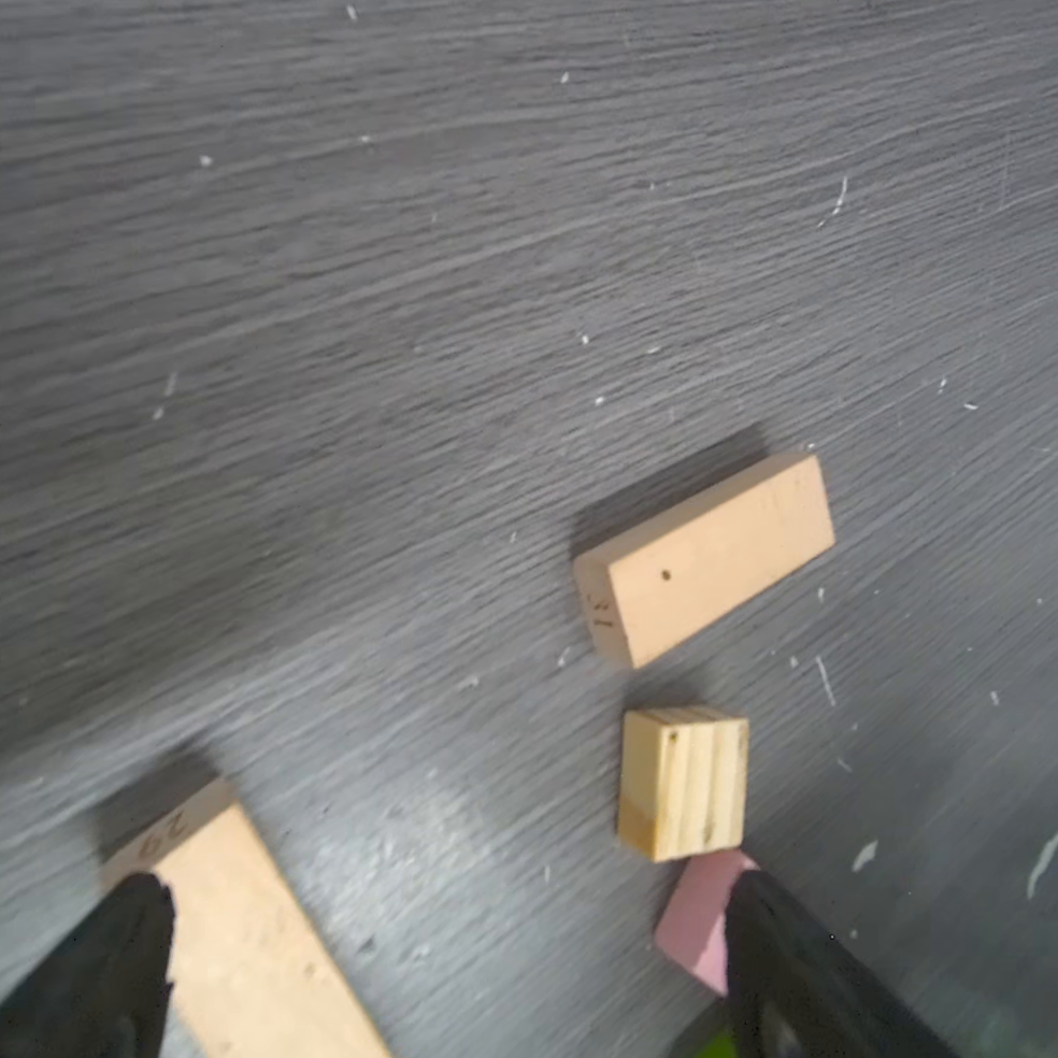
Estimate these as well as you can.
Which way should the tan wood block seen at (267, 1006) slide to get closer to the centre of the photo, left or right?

right

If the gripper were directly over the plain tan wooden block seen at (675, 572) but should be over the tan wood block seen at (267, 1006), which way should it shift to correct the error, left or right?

left

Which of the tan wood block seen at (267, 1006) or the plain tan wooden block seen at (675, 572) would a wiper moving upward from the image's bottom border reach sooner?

the tan wood block

